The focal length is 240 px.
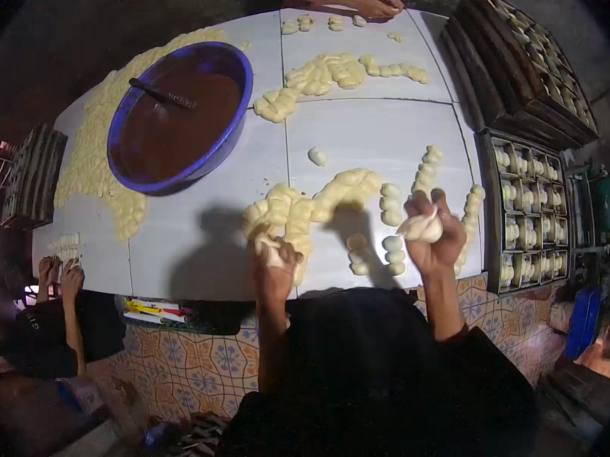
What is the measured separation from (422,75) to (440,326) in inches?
26.14

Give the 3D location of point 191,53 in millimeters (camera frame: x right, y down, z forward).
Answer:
(-327, -506, 473)

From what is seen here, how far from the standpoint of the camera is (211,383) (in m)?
1.371

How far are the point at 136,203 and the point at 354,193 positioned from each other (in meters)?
0.596

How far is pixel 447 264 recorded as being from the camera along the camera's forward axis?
0.274 meters

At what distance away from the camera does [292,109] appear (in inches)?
21.52

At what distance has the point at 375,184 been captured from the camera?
1.693 ft

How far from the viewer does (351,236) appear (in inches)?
19.77

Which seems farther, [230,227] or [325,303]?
[230,227]

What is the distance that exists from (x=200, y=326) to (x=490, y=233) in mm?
929

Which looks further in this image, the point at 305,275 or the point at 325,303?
the point at 305,275

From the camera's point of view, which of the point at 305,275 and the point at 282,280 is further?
the point at 305,275

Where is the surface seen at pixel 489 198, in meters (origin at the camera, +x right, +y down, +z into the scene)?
(0.499, -0.083, 0.484)

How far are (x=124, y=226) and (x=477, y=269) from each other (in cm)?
100.4

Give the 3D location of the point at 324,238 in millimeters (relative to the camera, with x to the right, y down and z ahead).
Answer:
(43, 23, 520)

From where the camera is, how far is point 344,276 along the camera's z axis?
0.516 m

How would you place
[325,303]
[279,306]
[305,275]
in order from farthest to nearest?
[305,275] → [325,303] → [279,306]

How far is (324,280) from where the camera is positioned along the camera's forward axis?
513 millimetres

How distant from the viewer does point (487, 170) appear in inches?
18.91

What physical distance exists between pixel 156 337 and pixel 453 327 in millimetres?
1943

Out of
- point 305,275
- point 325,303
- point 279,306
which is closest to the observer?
point 279,306

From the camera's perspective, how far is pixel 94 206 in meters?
0.561

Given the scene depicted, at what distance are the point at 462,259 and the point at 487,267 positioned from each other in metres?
0.113
